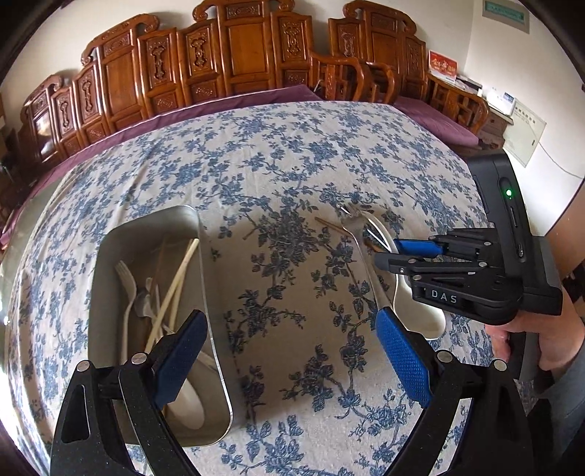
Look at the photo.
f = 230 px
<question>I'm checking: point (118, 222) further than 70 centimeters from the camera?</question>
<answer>no</answer>
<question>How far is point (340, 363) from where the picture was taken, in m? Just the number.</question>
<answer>0.17</answer>
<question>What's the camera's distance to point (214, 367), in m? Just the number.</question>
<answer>0.17</answer>
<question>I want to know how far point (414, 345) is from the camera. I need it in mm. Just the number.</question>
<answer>78</answer>
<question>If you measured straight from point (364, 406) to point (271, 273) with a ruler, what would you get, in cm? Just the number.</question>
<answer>15</answer>
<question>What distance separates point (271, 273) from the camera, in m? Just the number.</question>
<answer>0.22</answer>
